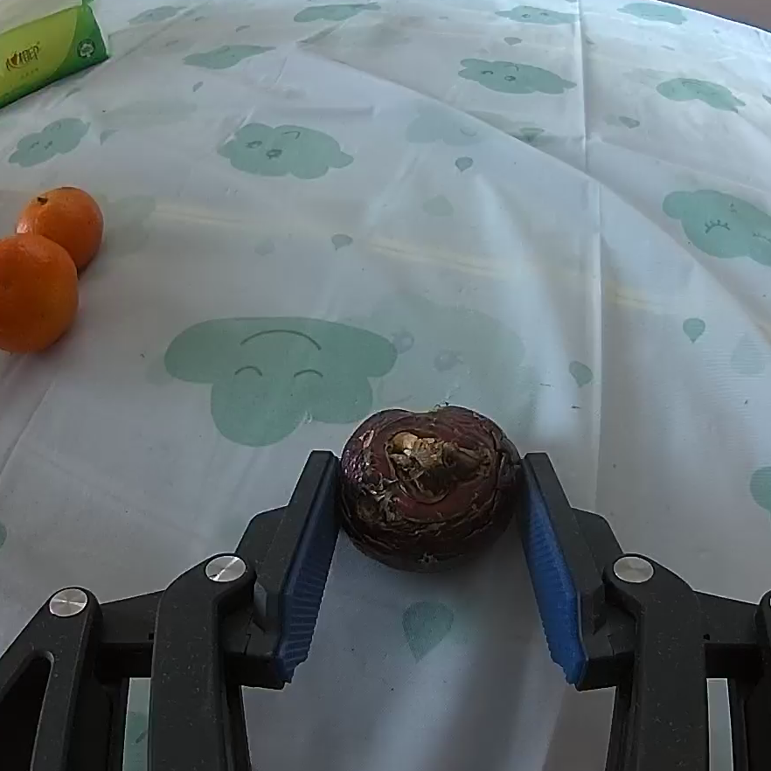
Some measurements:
Q1. What's the depth of the green tissue pack in this frame?
A1. 28.2 cm

Q2. distance from the green tissue pack at (31, 37) to the orange fruit at (22, 297)?
A2. 31.2 cm

Q3. Before I do anything, I need to know how wide the dark brown fruit at (430, 486) is.
A3. 3.8 cm

